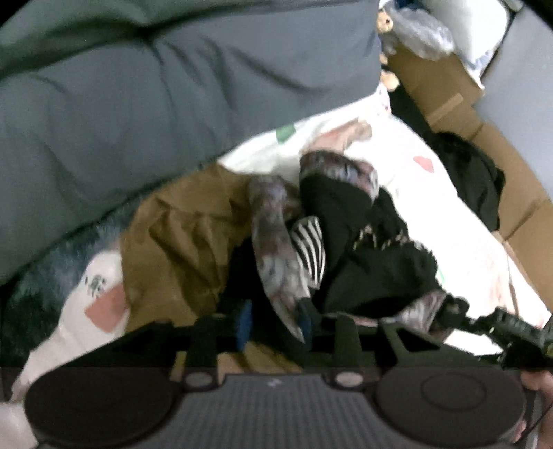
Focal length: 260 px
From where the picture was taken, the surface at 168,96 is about 0.224 m away.
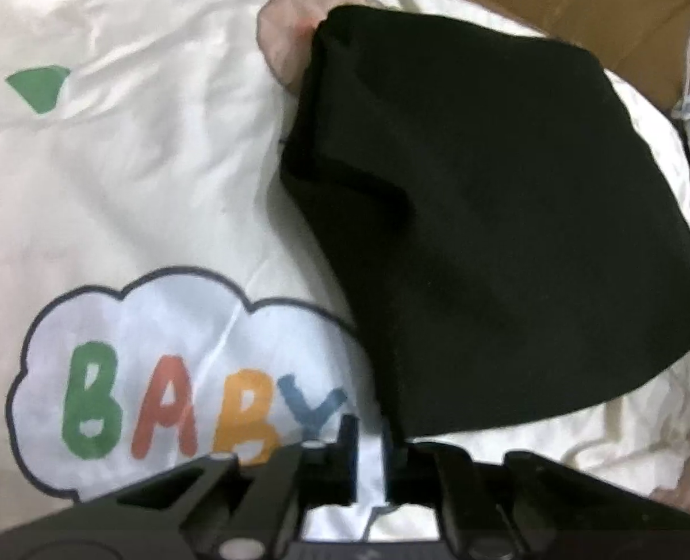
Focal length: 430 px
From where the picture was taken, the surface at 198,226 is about 0.191 m away.
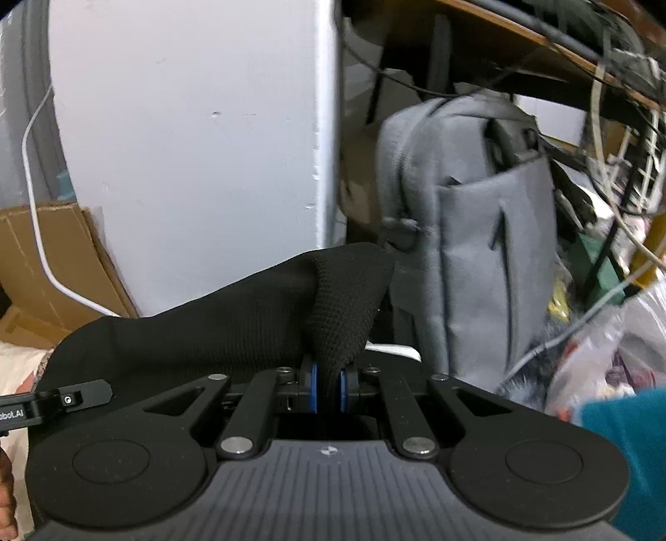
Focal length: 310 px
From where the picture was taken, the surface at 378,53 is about 0.530 m away.
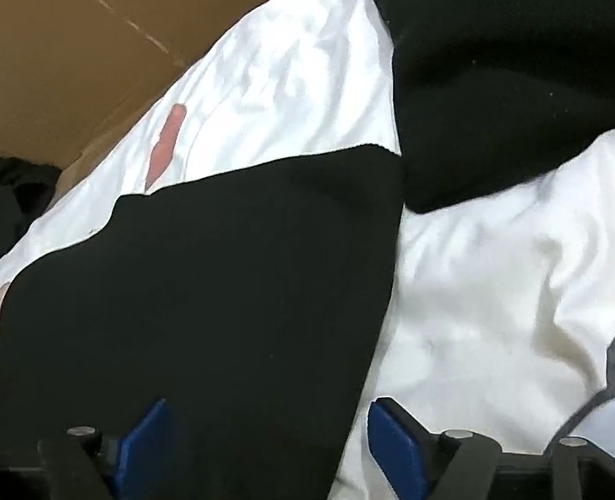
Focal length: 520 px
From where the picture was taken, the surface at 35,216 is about 0.634 m away.
